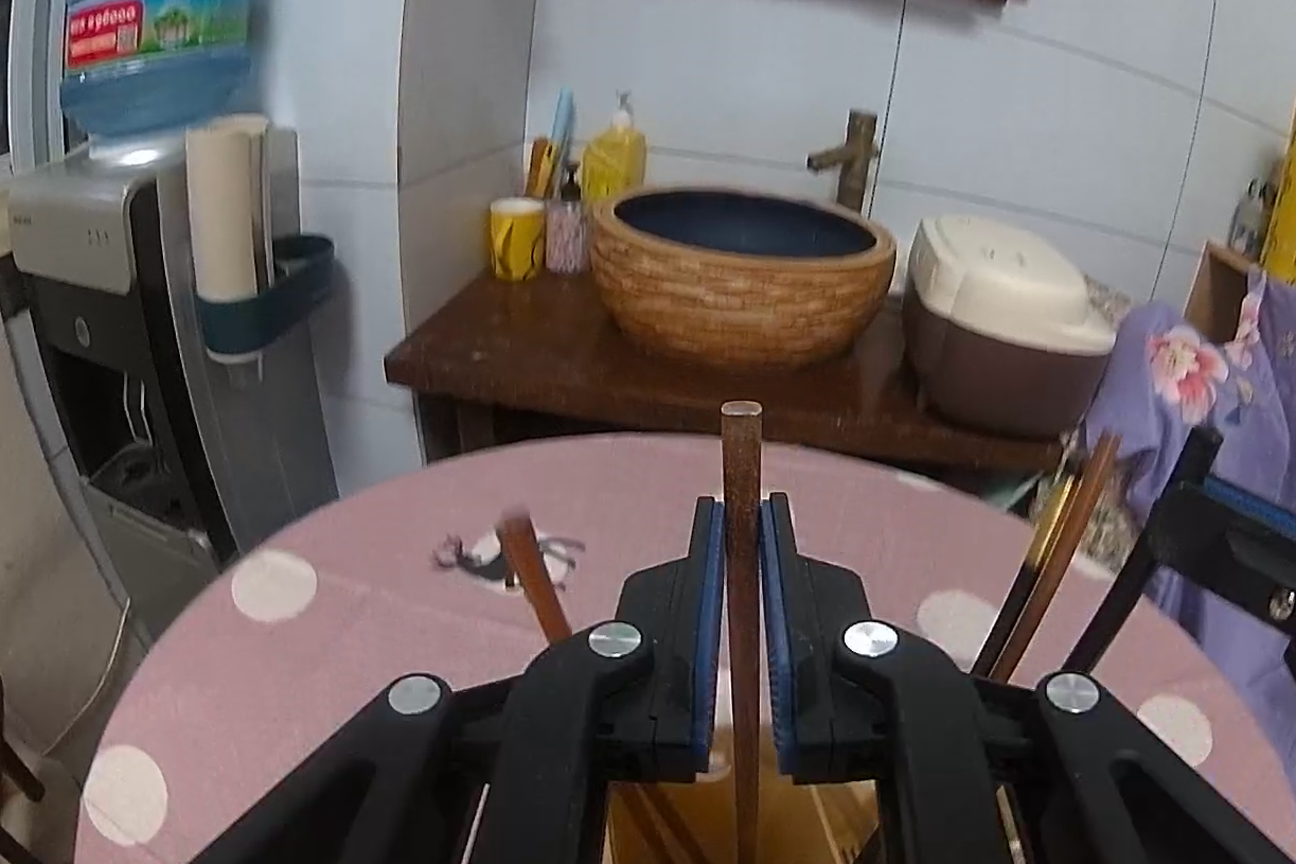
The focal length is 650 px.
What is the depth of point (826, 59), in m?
0.94
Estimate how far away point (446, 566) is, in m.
0.41
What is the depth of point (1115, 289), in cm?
107.5
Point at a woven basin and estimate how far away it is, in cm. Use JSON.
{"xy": [743, 282], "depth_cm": 64.8}
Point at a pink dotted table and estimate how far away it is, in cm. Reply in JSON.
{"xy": [372, 623], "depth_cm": 34.6}
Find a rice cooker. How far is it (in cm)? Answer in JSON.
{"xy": [1008, 314], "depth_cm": 59.1}
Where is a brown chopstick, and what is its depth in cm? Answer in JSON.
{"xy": [740, 454], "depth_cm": 11.5}
